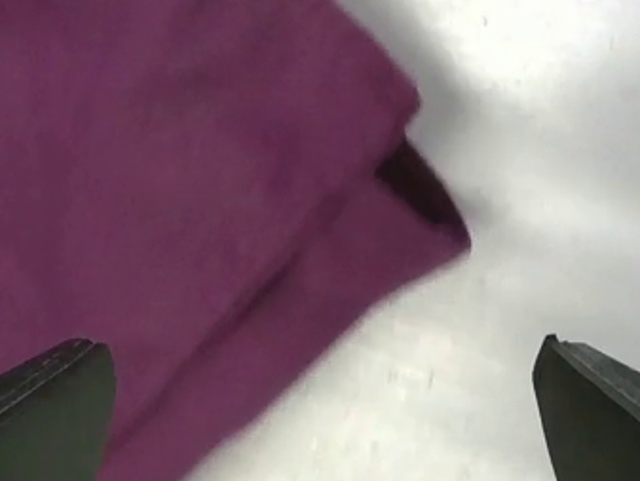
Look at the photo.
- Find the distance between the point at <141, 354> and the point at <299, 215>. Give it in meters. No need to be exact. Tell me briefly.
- Estimated: 0.08 meters.
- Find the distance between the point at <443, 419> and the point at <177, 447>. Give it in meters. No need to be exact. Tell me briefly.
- Estimated: 0.10 meters.
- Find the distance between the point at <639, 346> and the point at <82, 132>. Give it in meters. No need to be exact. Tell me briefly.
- Estimated: 0.21 meters.
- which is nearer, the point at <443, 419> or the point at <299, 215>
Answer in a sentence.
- The point at <299, 215> is nearer.
